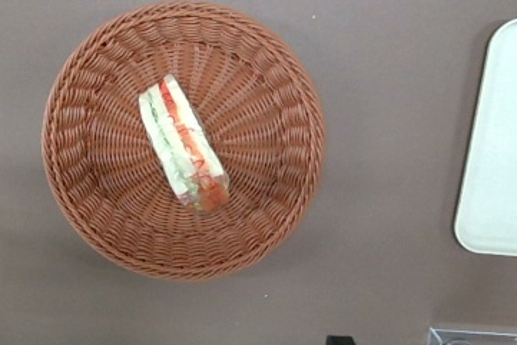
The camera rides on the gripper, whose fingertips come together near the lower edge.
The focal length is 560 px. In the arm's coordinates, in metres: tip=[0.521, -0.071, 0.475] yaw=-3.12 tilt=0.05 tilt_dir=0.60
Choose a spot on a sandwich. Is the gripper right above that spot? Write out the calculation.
Sandwich: pixel (185, 145)
Spot straight below the gripper: (207, 146)
Offset right in the image: about -0.021 m
Offset up in the image: about 0.001 m
Image right, in the arm's axes = (cos(yaw), sin(yaw)) = (cos(-3.12), sin(-3.12)) = (-1.000, -0.022)
Image up, in the arm's axes = (-sin(yaw), cos(yaw)) = (0.022, -1.000)
Move = offset right * image right + offset up * image up = -0.021 * (-1.000, -0.022) + 0.001 * (0.022, -1.000) = (0.021, -0.001) m
Target = tip + move = (0.521, -0.071) + (0.021, -0.001) = (0.542, -0.072) m
Distance to move = sqrt(0.021^2 + (-0.001)^2) = 0.021 m
Lined up (within 0.02 m)? 0.021 >= 0.02, so no
